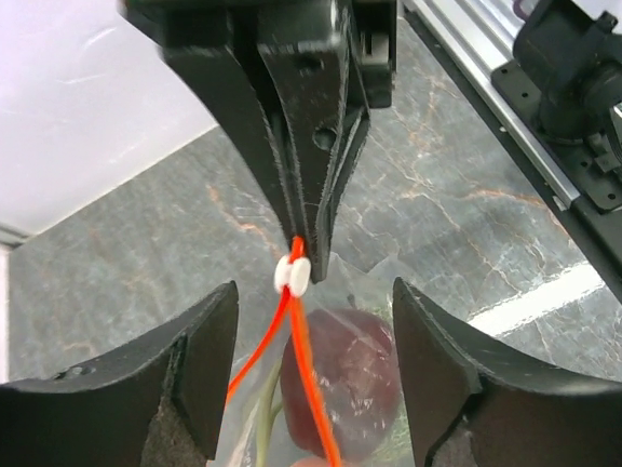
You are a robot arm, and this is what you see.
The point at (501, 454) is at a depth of 6.0 cm.
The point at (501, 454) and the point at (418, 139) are 45.6 cm apart.
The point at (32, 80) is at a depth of 51.7 cm.
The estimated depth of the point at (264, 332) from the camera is 46.7 cm.
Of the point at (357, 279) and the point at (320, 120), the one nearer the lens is the point at (320, 120).
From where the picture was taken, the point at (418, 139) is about 48.4 cm away.
